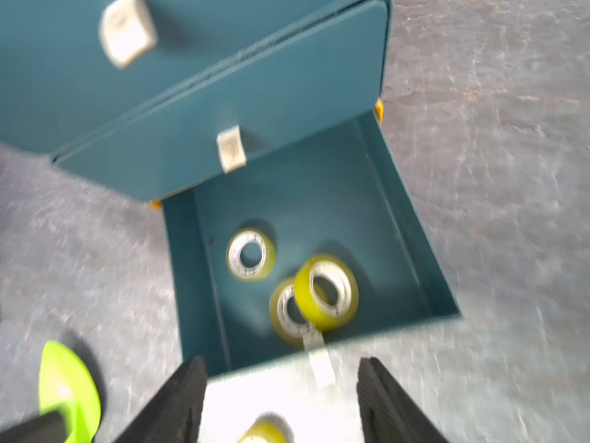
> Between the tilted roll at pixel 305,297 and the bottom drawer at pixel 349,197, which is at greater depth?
The bottom drawer sits farther back.
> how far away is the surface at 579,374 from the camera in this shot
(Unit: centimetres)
Its depth is about 19.0 cm.
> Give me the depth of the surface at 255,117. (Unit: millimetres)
Depth: 152 mm.
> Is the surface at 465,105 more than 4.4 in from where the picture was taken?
Yes.
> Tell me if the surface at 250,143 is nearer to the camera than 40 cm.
Yes.
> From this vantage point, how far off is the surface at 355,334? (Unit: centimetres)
Maybe 22.3 cm.
